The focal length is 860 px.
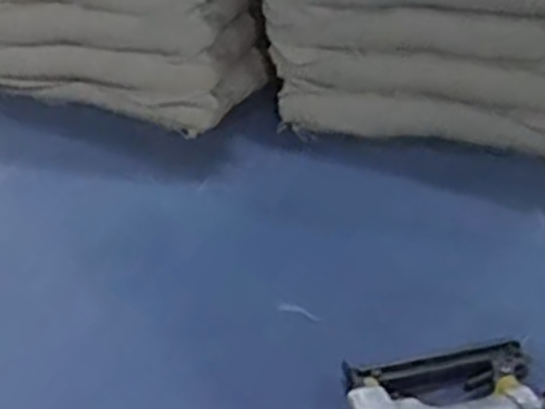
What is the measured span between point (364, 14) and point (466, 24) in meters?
0.14

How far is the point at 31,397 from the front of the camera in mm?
890

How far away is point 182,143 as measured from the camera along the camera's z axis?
4.201ft

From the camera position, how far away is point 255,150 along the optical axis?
1226mm

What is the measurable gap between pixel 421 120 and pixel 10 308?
619mm

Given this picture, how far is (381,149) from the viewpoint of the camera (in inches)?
47.66

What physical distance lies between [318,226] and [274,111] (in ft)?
0.83

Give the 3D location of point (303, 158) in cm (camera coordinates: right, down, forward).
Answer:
(4.3, -6.3, 118.3)

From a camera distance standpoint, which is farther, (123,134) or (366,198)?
(123,134)

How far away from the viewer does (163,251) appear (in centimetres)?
104.9

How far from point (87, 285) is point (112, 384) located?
0.508 ft

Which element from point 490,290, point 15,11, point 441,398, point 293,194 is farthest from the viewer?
point 15,11

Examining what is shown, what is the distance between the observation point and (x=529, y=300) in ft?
3.27

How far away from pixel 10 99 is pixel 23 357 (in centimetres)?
57.9

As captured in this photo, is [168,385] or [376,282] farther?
[376,282]

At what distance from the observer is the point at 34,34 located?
126.2cm

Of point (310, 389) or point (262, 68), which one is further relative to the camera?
point (262, 68)

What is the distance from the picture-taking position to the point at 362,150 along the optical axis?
1.21 metres

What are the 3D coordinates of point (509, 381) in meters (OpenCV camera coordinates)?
(0.217, 0.162, 0.810)

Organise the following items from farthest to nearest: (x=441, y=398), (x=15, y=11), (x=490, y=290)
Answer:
(x=15, y=11) > (x=490, y=290) > (x=441, y=398)

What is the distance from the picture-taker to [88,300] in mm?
999

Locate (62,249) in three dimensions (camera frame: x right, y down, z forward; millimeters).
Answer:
(-256, 54, 1042)

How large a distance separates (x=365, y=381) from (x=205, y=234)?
33.7cm
